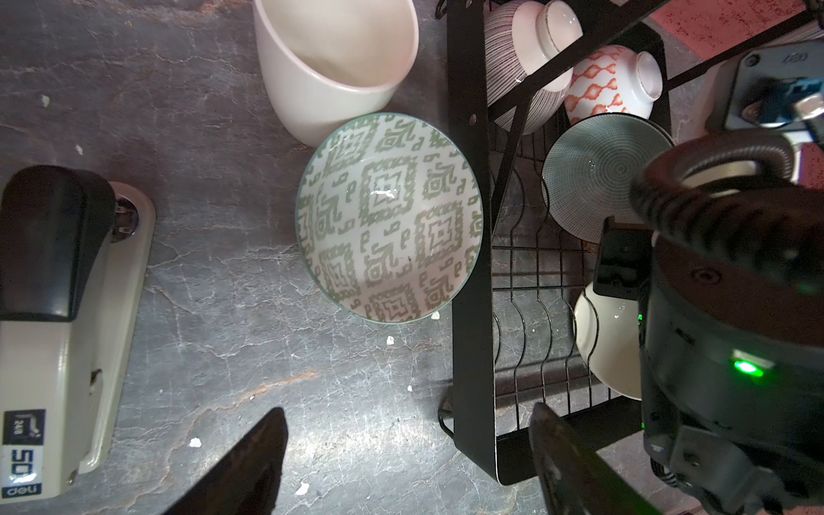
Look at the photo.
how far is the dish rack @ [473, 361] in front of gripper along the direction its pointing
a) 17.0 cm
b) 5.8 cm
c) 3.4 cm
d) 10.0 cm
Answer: d
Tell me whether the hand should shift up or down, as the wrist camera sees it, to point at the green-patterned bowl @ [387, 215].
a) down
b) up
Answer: b
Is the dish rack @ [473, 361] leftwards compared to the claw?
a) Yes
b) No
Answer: b
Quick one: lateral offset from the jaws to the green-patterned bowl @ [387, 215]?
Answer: Left by 1.4 cm
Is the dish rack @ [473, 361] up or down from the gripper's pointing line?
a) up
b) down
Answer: b
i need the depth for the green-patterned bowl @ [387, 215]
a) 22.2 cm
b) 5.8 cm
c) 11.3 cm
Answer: a
